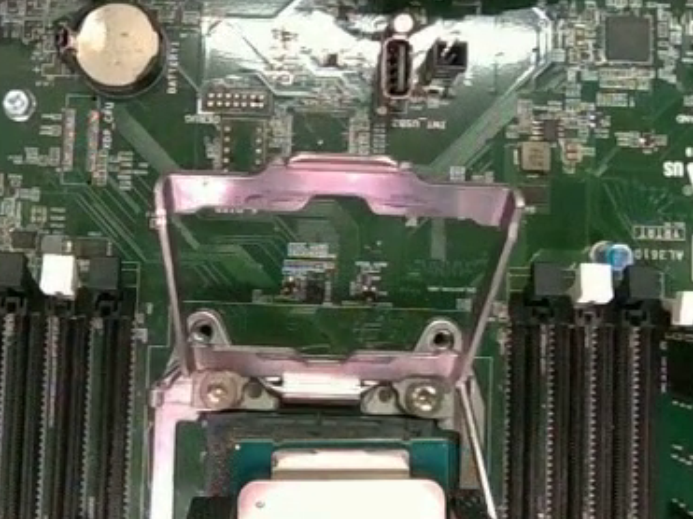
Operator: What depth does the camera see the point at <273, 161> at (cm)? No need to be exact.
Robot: Roughly 17 centimeters from the viewpoint.
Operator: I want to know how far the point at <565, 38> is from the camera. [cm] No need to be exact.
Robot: Roughly 18 centimeters from the viewpoint.
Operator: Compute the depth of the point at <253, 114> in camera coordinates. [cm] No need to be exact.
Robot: 17 centimeters.
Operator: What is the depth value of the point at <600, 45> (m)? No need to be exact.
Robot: That's 0.18 meters.
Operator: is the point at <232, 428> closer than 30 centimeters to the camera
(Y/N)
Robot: Y
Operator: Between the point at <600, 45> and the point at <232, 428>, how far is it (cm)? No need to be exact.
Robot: Estimated: 13 centimeters.
